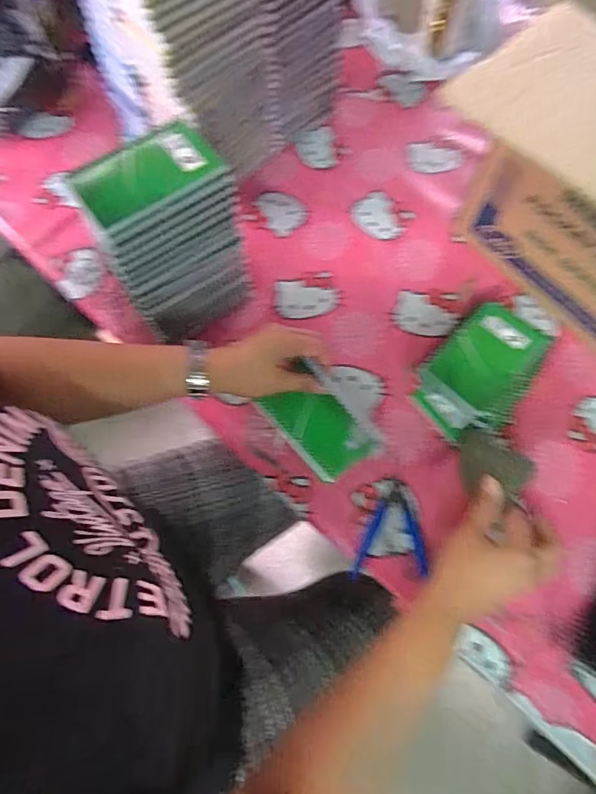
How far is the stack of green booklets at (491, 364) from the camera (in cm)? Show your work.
Edges: (529, 321), (447, 442)
Real size ≈ 17.5 cm
Size in the image = √((529 − 447)² + (442 − 321)²) = 146 px
Focal length ≈ 480 px
Depth = focal length × real size ÷ size in the image = 480 × 17.5 ÷ 146 = 57.5 cm
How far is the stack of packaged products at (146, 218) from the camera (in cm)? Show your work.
Edges: (127, 143), (222, 318)
Real size ≈ 21.9 cm
Size in the image = √((222 − 127)² + (318 − 143)²) = 199 px
Depth = focal length × real size ÷ size in the image = 480 × 21.9 ÷ 199 = 52.8 cm
